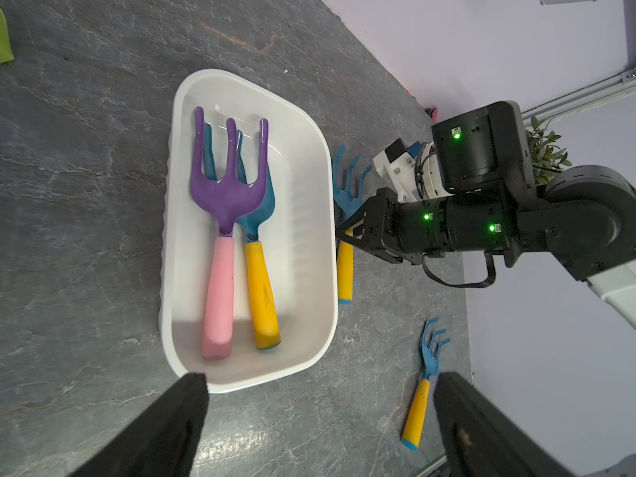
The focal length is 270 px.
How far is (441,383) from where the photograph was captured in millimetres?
89

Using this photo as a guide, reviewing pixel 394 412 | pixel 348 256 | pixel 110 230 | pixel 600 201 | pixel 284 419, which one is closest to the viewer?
pixel 600 201

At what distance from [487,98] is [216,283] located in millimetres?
773

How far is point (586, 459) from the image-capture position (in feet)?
1.776

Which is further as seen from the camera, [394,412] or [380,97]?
[380,97]

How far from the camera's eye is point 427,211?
25.9cm

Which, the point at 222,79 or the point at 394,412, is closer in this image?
the point at 222,79

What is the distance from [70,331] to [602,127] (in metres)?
0.975

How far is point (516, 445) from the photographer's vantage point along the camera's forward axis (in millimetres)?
63

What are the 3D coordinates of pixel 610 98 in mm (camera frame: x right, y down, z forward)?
(657, -296, 602)

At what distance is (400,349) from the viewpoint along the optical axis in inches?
18.02

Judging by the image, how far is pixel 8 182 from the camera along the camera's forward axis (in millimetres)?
180

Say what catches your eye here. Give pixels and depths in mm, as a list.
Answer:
- purple rake [227, 193]: 257 mm
- blue rake [261, 285]: 271 mm

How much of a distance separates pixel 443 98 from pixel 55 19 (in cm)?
72.5

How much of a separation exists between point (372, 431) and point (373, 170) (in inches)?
15.00

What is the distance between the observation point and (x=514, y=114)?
0.198m

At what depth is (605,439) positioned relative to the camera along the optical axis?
0.531 metres

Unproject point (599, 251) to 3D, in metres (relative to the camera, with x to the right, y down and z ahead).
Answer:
(0.198, 0.009, 0.189)
